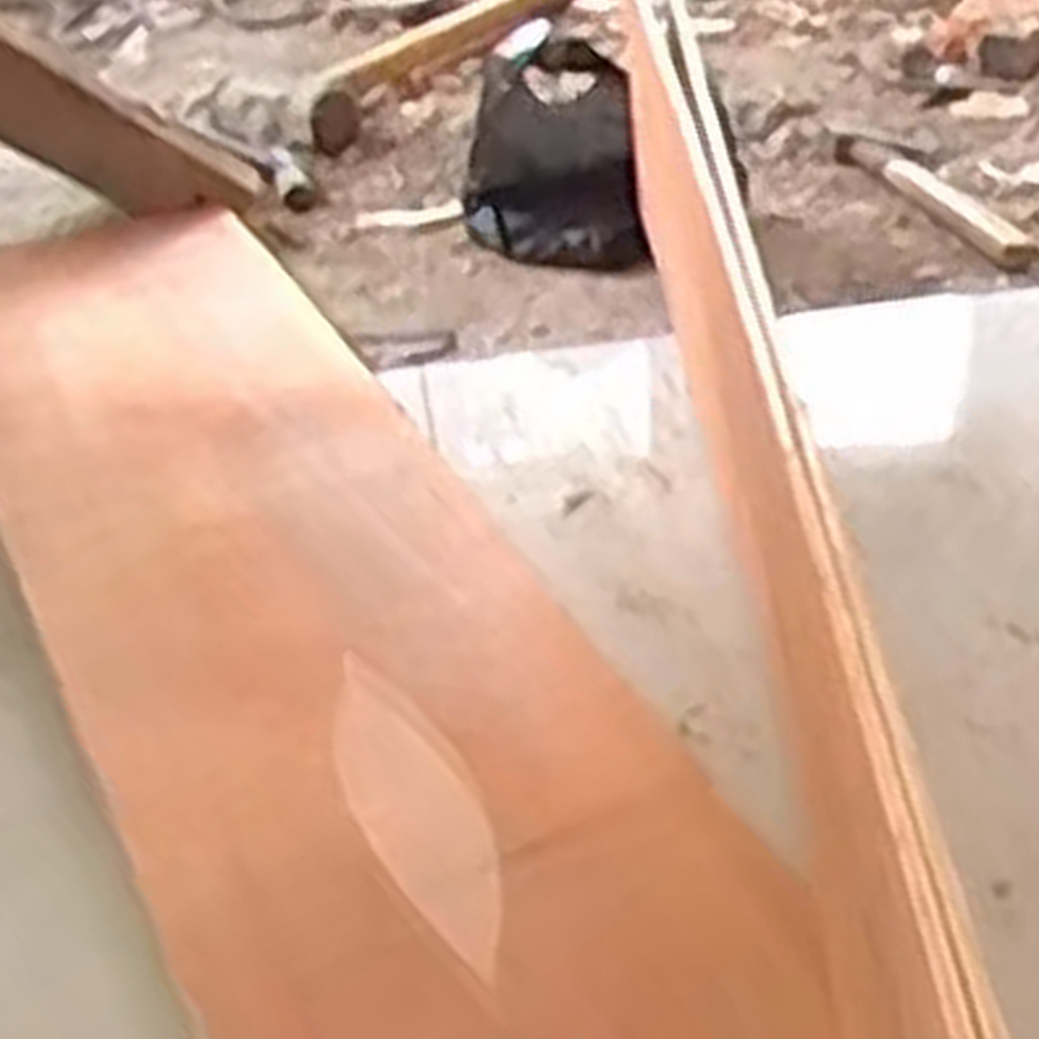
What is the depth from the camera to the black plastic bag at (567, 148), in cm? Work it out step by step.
Edge pixels: (543, 19), (543, 268)
Actual size parallel to the image plane ≈ 18.0 cm
Size in pixels = 268 - 19 = 249 px
Focal length ≈ 1900 px
Depth = focal length · actual size / size in pixels = 1900 · 18.0 / 249 = 137.3 cm
